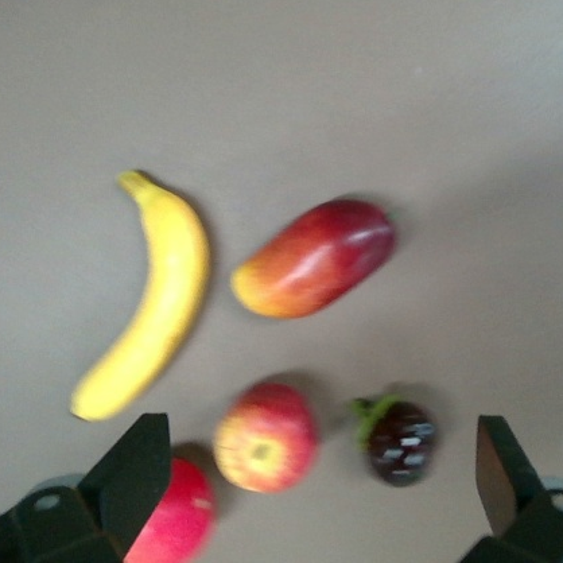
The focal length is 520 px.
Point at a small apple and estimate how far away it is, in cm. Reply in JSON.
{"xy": [266, 438], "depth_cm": 36.0}
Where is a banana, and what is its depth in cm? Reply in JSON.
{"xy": [138, 357], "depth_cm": 38.3}
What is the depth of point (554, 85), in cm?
39.8
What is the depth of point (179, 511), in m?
0.370
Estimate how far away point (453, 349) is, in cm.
42.0
